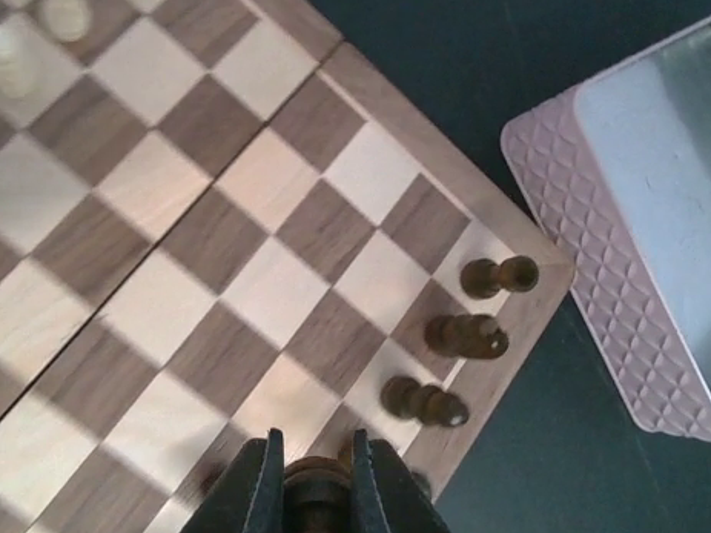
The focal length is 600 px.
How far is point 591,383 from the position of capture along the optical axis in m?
0.300

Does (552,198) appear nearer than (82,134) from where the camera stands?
No

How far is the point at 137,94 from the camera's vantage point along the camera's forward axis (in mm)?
208

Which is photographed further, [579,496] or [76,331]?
[579,496]

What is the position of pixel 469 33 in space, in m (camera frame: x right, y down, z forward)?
(0.055, -0.114, 0.295)

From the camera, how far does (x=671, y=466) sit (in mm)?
313

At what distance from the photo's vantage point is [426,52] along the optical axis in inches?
11.22

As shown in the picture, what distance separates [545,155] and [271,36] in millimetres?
130

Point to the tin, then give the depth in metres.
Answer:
(605, 275), 0.276 metres

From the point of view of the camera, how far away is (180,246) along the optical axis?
208mm

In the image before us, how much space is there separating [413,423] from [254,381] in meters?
0.065

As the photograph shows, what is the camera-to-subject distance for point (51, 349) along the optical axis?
188 millimetres

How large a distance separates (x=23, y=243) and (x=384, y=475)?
0.162 meters

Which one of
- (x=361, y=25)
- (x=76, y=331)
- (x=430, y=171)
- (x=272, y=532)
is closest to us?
(x=272, y=532)

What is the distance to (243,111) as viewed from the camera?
0.222m

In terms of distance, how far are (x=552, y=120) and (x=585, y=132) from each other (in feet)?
0.056

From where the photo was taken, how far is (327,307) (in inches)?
8.90

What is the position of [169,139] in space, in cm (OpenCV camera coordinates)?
(-6.6, -4.5, 21.0)
